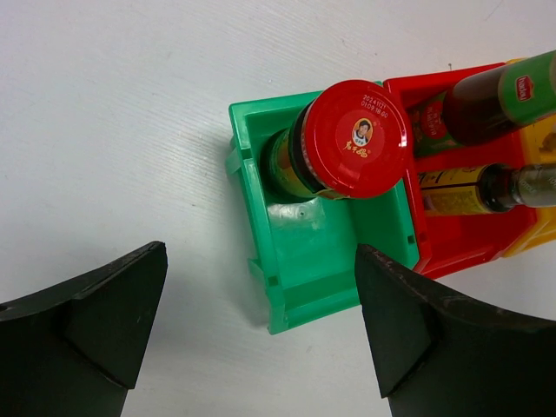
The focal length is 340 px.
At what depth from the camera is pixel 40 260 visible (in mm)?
270

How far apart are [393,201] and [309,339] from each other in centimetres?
15.4

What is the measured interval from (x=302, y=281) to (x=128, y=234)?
0.160 meters

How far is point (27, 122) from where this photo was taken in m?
0.269

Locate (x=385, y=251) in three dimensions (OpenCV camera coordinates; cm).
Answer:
(9.6, 3.4, 28.8)

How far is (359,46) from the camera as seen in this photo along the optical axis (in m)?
0.339

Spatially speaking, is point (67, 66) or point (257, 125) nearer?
point (257, 125)

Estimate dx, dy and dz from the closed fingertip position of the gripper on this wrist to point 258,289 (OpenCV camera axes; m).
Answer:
(-0.006, 0.054, 0.161)

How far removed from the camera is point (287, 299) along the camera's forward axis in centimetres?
29.0

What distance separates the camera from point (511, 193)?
227mm

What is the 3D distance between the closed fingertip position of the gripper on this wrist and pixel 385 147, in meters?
0.096

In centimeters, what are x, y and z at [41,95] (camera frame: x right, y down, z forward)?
(-18.6, -9.4, 27.2)

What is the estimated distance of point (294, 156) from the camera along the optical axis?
19.9 cm

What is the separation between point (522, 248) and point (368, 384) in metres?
0.200

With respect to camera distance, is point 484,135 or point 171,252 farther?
point 171,252

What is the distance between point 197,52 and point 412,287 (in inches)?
11.18

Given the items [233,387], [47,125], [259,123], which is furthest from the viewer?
[233,387]

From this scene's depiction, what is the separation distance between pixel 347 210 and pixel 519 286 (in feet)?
0.753

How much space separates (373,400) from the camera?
0.336 m

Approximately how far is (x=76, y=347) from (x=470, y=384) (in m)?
0.087

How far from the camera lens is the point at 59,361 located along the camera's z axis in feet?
0.250

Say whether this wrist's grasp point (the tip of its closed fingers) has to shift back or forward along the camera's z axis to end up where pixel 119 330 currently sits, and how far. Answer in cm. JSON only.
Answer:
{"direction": "back", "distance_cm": 4.5}

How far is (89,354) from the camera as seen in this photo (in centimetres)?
8.8

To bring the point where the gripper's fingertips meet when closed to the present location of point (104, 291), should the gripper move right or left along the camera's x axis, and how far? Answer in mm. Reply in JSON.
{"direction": "left", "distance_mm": 42}

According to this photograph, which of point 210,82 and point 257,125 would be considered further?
point 210,82

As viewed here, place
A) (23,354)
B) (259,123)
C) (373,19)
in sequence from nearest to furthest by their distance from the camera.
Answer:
(23,354), (259,123), (373,19)

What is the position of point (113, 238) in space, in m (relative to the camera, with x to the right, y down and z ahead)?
(-0.132, 0.022, 0.283)
